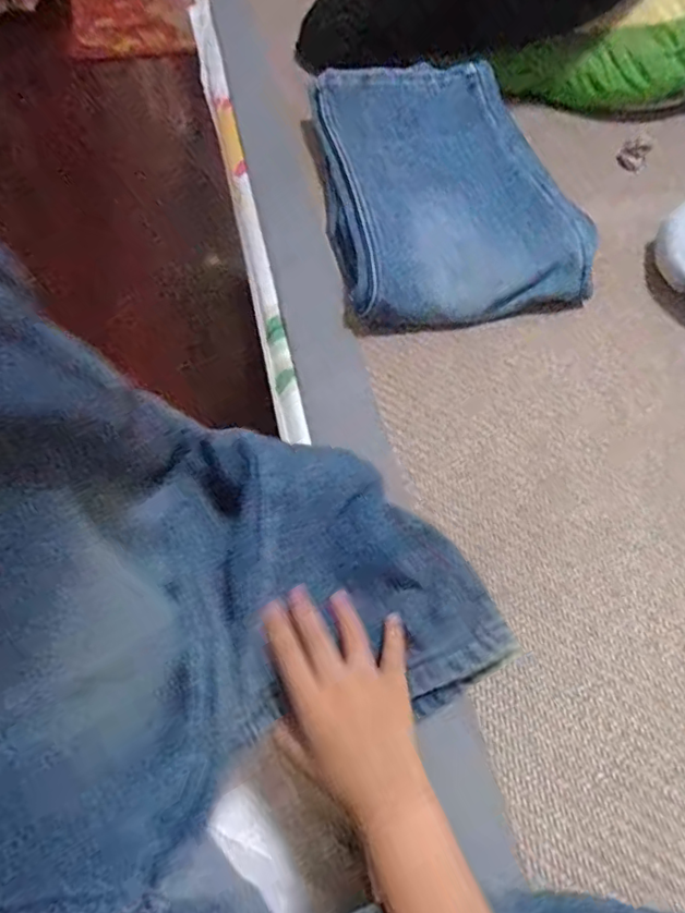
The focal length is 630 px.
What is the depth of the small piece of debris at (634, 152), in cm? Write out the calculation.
Edges: (644, 135), (627, 171)
True size: about 4.6 cm
Size in the image = sqrt((644 - 627)^2 + (171 - 135)^2) = 40 px
Depth = focal length * true size / size in the image = 630 * 4.6 / 40 = 72.5 cm
